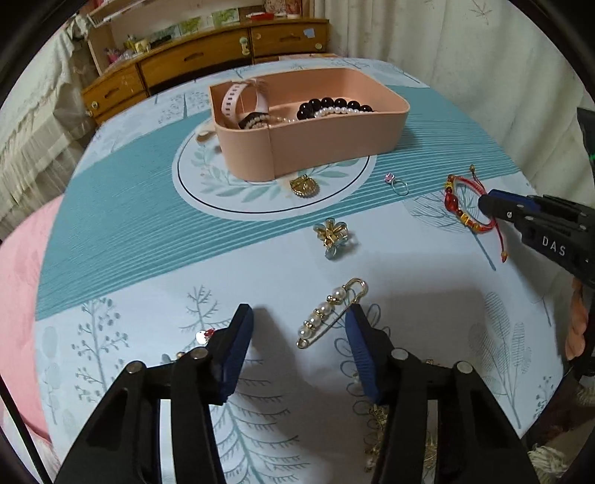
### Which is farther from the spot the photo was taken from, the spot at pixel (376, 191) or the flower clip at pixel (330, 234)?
The spot at pixel (376, 191).

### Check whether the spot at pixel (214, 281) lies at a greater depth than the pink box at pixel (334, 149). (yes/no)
No

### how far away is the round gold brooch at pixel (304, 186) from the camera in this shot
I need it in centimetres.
The round gold brooch at pixel (304, 186) sits about 16.5 cm away.

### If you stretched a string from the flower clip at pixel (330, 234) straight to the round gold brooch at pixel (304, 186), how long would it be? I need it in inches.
My estimate is 2.0 in.

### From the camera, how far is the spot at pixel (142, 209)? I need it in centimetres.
Looks like 17.1 cm.

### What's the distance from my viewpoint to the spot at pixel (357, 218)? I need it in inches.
Somewhere near 6.2 in.

